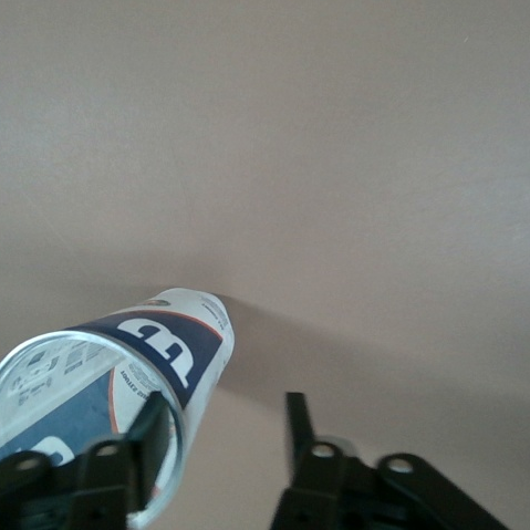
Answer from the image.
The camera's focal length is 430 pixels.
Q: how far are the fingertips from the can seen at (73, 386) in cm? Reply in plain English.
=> Right now, the can seen at (73, 386) is 9.0 centimetres from the gripper tips.
